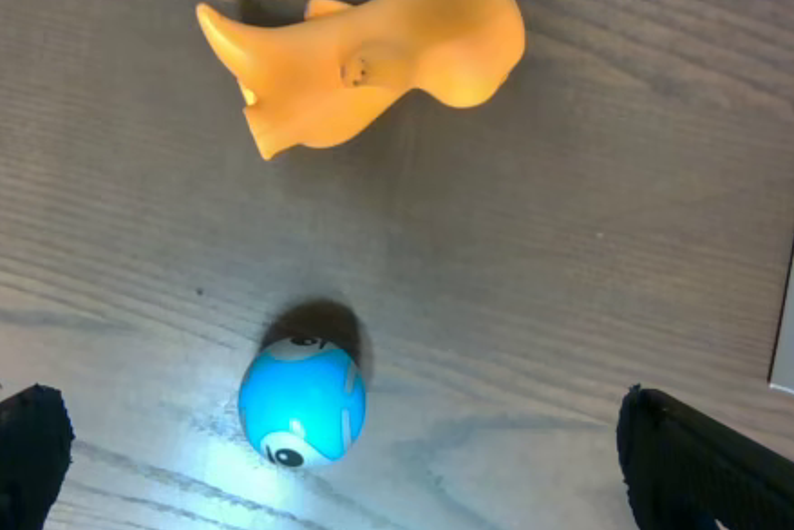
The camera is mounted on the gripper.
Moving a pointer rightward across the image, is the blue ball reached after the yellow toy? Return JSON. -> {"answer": "no"}
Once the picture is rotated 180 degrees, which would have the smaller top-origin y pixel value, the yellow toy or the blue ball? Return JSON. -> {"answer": "the blue ball"}
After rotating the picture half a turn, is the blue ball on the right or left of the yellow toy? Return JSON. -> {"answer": "right"}
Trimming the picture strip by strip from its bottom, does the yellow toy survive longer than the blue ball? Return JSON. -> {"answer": "yes"}
